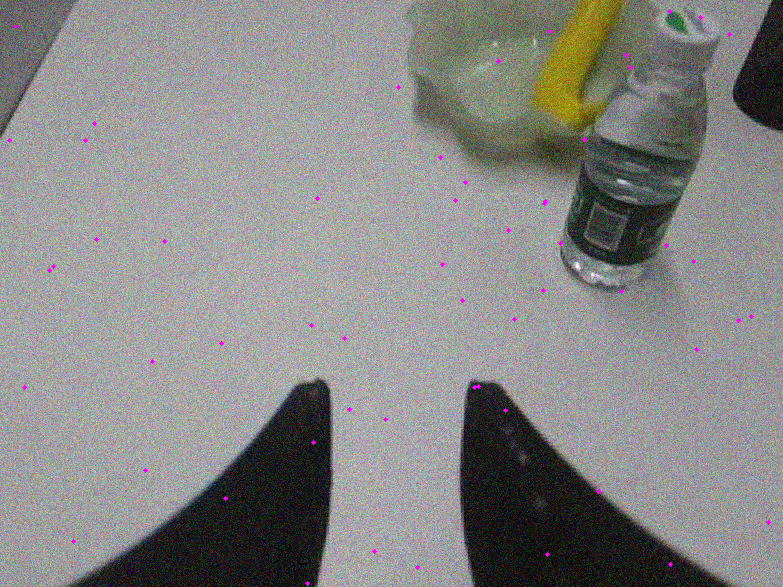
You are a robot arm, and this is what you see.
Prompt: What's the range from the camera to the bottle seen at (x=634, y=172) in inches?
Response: 14.9

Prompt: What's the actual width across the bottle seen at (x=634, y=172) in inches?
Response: 2.3

